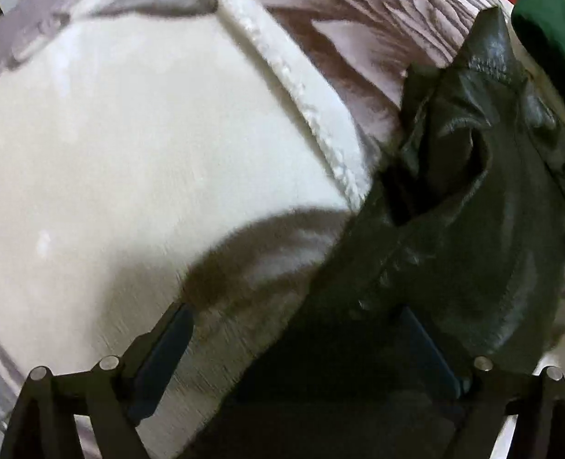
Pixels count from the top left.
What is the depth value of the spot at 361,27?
I'd say 0.220 m.
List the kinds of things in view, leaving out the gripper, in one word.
fabric
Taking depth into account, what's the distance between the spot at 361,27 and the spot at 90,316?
Roughly 0.333 m in a straight line.
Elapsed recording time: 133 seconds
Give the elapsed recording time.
133 seconds
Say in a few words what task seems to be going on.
handling a piece of dark fabric
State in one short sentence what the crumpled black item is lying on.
The crumpled black item is lying on a pale and brown patterned fabric.
